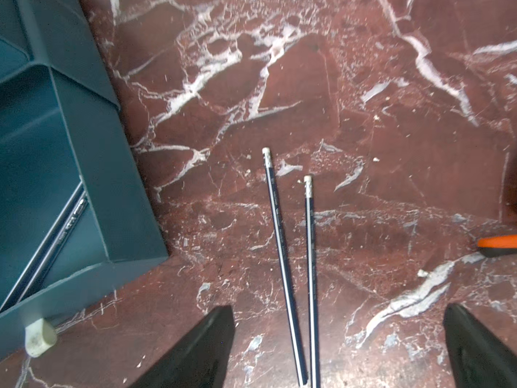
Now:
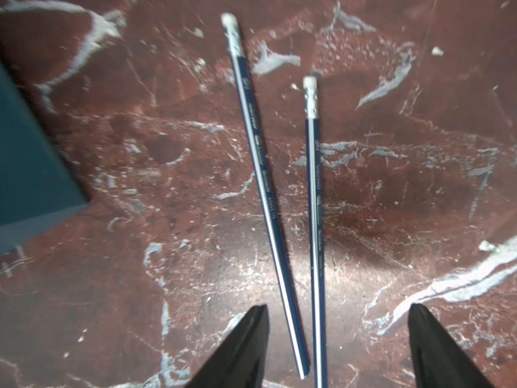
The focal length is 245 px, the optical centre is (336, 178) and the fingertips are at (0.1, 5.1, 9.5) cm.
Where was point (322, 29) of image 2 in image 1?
[314, 152]
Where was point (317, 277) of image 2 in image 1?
[312, 301]
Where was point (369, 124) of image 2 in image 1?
[341, 200]
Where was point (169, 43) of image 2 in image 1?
[232, 162]
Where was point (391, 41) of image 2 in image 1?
[351, 155]
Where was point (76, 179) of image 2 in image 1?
[165, 241]
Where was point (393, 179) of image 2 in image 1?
[358, 232]
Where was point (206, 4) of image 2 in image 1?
[254, 143]
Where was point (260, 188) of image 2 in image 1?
[277, 241]
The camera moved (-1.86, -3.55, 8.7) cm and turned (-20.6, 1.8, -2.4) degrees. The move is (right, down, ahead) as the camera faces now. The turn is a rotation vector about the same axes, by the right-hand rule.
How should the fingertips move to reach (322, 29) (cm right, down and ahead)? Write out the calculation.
Match in image 1: (314, 152)
Lens distortion: small, but non-square pixels can throw off triangulation
Depth by eye ≈ 12.6 cm
Right of the camera ≈ -0.7 cm
Down from the camera ≈ -7.2 cm
From the fingertips = (right, down, depth) - fingertips = (-0.7, -7.2, 12.6) - (0.1, 5.1, 9.5) = (-0.8, -12.3, 3.1) cm
Between the fingers? no
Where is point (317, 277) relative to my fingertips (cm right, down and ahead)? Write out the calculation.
Match in image 1: (312, 301)
Lens distortion: small
With the camera's turn undone = (312, 301) rotated by (20.6, -1.8, 2.4) degrees = (304, 203)
Parallax in y = 203 - 277 = -74 px
Pixels from centre = 203 - 178 = 25 px
Depth = (focal length · move down - pixels from centre · move ahead) / parallax = (245 · (-3.55) - 25 · 8.7) / (-74) = (-869.75 - 217.5) / (-74) = -1087.25 / (-74) = 14.7 cm
Right of the camera ≈ -1.2 cm
Down from the camera ≈ 5.5 cm
From the fingertips = (right, down, depth) - fingertips = (-1.2, 5.5, 14.7) - (0.1, 5.1, 9.5) = (-1.3, 0.4, 5.2) cm
Between the fingers? no
